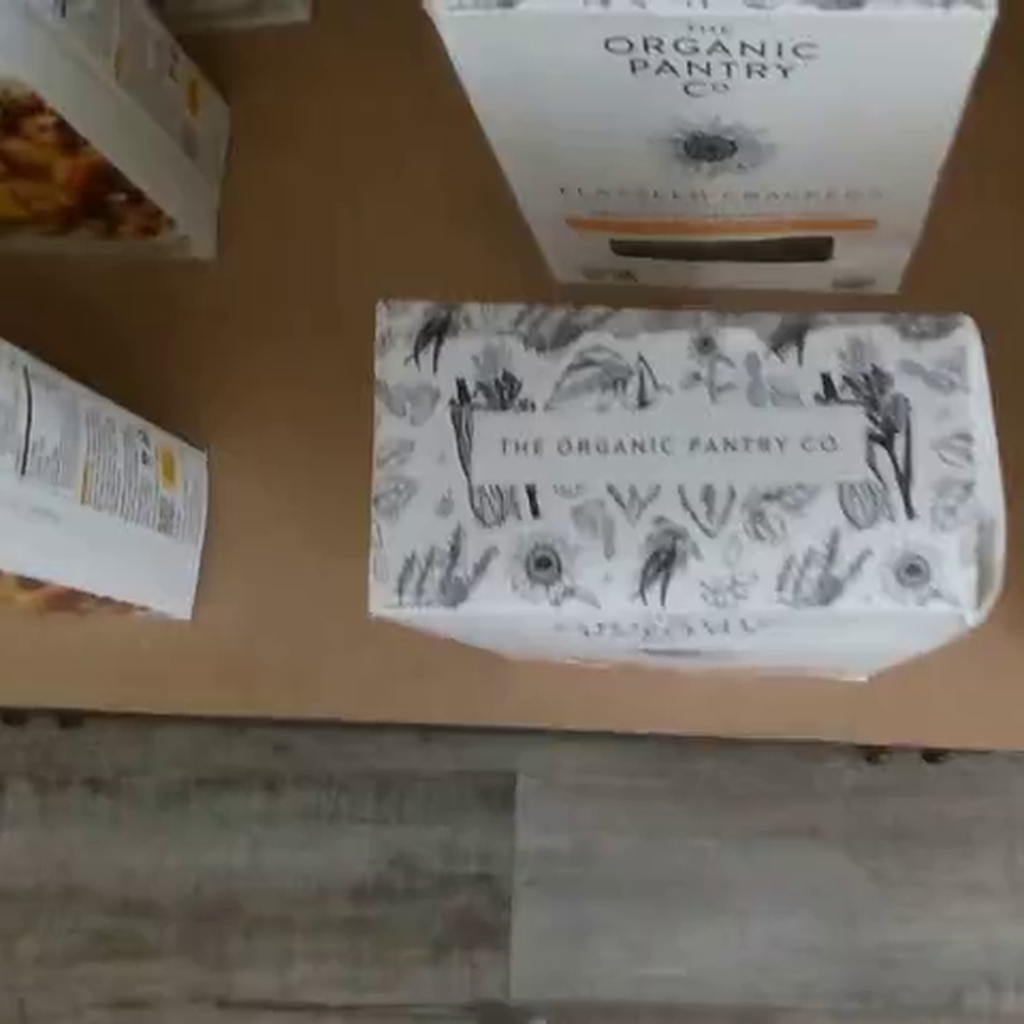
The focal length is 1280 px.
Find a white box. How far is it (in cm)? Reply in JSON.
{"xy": [702, 144], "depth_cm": 32.8}
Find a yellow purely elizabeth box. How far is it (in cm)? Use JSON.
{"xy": [67, 502], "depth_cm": 34.9}
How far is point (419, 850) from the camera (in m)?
0.50
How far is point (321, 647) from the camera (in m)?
0.44
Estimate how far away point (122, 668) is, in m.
0.44
